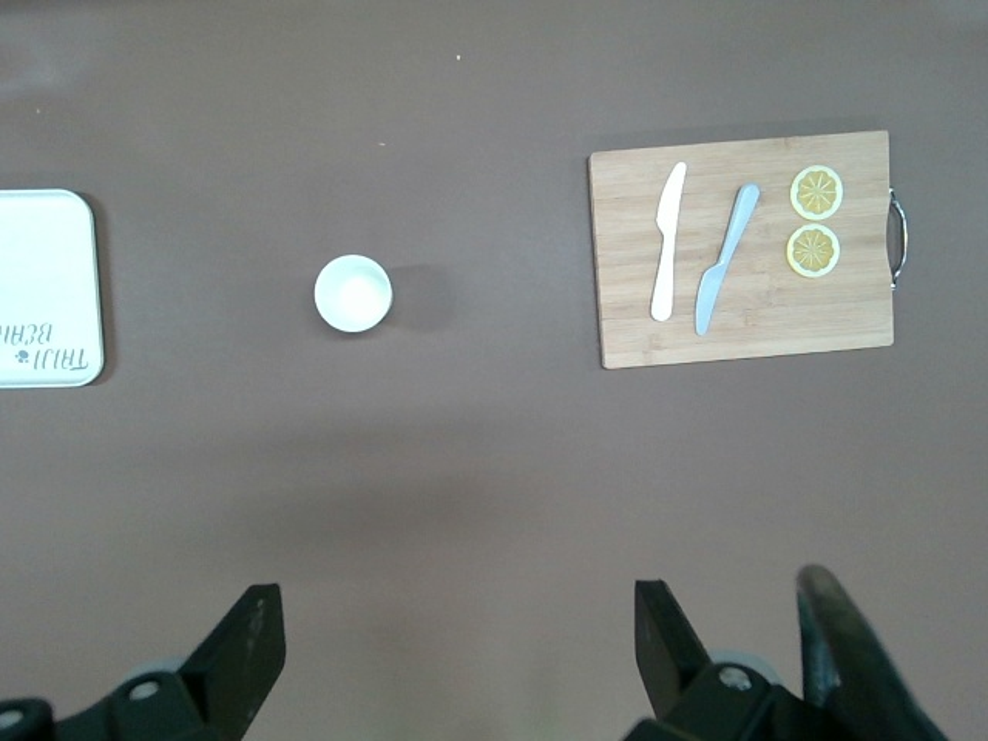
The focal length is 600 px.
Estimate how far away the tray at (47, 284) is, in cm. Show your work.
True span ≈ 22.5 cm
Edge pixels: (53, 189), (53, 388)
Apparent span = 388 - 189 = 199 px
Distance from the camera = focal length · true span / apparent span = 600 · 22.5 / 199 = 67.8 cm
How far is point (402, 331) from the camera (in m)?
0.680
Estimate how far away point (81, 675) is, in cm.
71.0
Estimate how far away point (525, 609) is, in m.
0.704
